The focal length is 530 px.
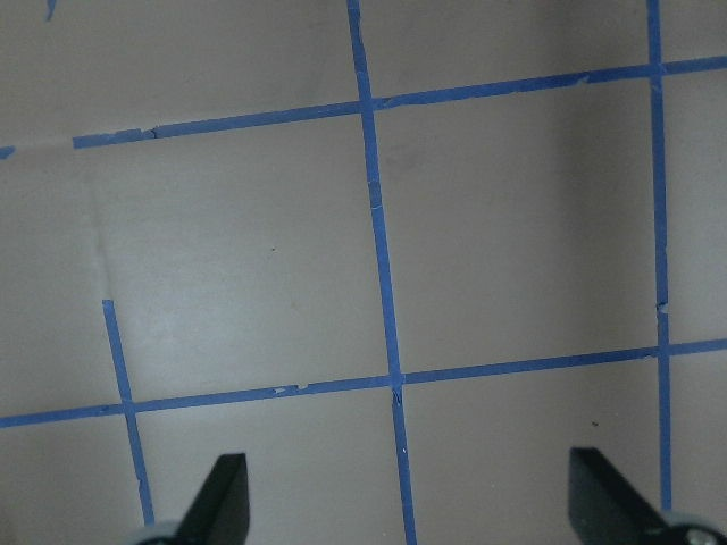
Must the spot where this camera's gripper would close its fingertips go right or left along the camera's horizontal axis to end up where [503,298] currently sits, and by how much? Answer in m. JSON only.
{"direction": "right", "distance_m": 0.108}

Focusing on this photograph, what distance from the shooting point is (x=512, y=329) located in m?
0.464

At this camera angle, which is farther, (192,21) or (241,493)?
(192,21)

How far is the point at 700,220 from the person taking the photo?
0.446 metres

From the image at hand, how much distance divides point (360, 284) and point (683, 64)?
31.9 cm

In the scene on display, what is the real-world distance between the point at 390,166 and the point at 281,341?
18.0 cm

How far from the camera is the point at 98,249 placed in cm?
45.9

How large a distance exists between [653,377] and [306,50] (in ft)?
1.350

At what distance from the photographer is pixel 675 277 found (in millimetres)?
454

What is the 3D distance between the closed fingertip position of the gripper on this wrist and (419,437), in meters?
0.338

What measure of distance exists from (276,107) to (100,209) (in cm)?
17.6

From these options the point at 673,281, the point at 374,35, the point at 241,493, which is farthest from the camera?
the point at 673,281

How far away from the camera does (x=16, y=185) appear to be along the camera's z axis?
45.1cm

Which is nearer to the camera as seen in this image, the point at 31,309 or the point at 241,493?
the point at 241,493

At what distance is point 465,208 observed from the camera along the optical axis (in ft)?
1.469

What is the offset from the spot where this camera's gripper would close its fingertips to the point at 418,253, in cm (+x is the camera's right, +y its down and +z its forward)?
(3.4, -7.4, 29.5)

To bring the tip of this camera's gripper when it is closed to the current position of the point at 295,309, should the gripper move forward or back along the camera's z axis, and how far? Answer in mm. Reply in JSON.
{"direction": "forward", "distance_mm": 305}

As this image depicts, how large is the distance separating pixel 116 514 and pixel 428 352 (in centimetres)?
33.6

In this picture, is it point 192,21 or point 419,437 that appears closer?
point 192,21

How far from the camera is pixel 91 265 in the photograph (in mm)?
462

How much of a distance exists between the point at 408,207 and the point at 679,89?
24.0 cm

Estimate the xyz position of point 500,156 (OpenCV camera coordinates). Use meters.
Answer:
(0.112, -0.097, 0.440)

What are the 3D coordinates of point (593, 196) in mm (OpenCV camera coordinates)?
(191, -64, 444)

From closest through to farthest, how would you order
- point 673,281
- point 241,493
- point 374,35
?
point 241,493 → point 374,35 → point 673,281

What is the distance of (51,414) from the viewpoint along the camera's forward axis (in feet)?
1.593

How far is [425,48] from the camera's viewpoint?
42.7 cm

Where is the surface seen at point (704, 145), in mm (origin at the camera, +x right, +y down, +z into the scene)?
(281, -105, 435)
